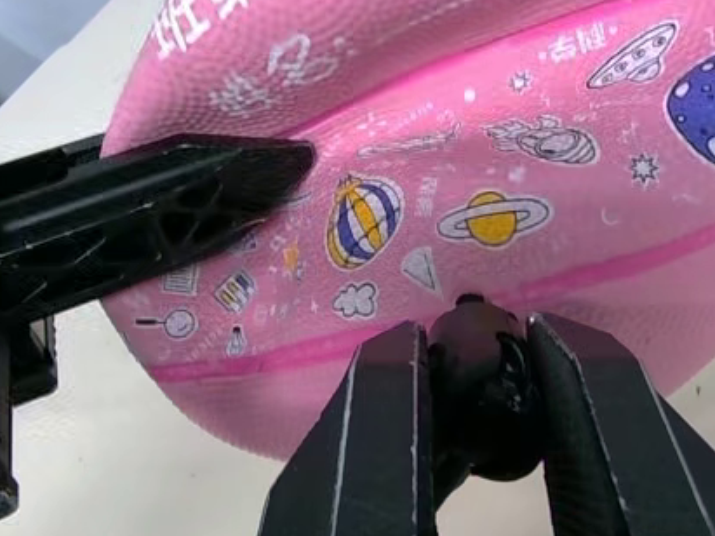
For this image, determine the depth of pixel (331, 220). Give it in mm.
137
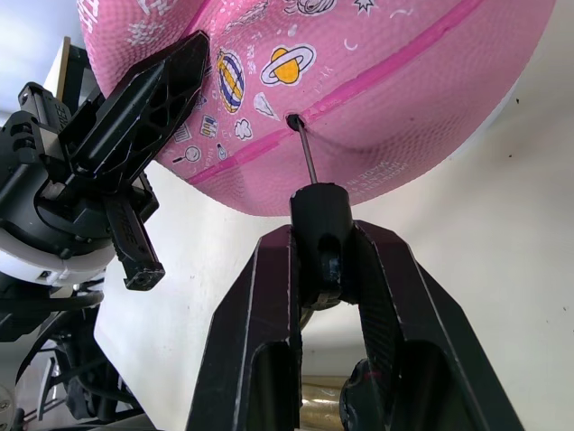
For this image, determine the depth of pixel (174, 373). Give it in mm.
349
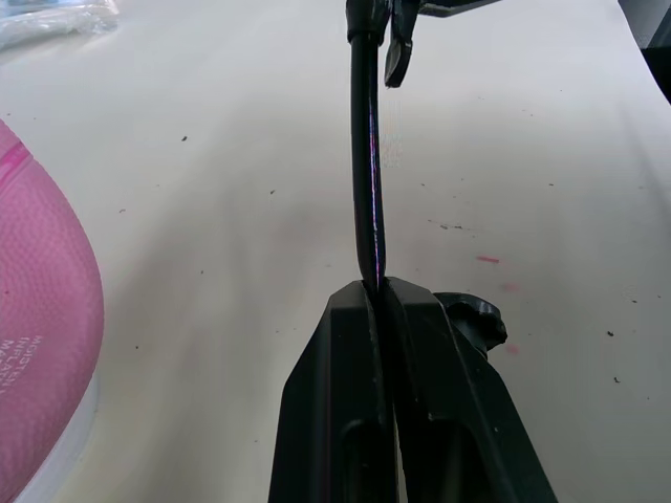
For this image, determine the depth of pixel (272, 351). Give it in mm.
178
